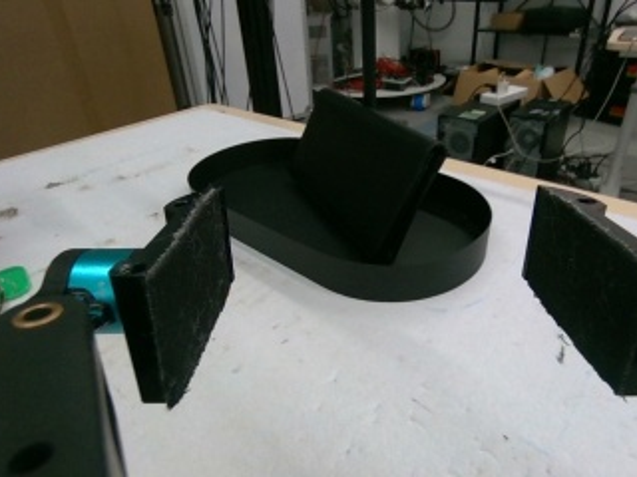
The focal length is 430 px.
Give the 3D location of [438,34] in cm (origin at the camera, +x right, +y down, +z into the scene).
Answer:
(89.8, -151.7, 315.2)

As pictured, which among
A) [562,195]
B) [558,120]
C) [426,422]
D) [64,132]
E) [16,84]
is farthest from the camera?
[64,132]

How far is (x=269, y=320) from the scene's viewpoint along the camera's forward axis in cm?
27.8

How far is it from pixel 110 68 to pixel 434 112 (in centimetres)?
188.1

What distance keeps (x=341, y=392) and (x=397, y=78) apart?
3.104 m

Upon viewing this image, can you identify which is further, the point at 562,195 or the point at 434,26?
the point at 434,26

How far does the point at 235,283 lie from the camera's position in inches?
12.40

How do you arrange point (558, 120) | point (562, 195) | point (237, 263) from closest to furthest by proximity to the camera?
1. point (562, 195)
2. point (237, 263)
3. point (558, 120)

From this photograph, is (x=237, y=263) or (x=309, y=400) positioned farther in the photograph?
(x=237, y=263)

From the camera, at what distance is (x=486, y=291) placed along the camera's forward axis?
284 millimetres

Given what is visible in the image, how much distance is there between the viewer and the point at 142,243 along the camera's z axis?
1.232 ft

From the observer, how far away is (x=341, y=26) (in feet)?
9.615

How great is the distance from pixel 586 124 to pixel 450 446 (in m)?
2.634

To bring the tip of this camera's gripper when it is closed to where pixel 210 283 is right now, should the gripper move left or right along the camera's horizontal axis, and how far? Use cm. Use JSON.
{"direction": "left", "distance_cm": 3.9}

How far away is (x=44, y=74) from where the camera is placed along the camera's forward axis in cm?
177.0

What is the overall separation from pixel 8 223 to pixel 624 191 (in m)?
1.986

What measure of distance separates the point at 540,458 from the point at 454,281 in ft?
0.397

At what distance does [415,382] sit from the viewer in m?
0.227

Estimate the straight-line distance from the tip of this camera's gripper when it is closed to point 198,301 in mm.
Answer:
46

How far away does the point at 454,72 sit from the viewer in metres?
3.047

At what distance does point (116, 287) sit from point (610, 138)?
2.615 m

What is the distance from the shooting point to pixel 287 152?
1.609 ft

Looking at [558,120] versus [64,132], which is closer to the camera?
[558,120]

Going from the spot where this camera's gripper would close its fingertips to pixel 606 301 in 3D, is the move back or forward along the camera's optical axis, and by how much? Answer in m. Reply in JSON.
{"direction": "back", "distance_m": 0.032}

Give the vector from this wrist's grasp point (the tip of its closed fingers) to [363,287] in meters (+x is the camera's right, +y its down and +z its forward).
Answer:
(0.014, 0.025, 0.170)

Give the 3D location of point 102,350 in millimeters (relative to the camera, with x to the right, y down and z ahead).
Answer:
(-130, 68, 268)

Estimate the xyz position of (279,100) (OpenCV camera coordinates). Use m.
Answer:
(-0.138, -0.502, 1.579)
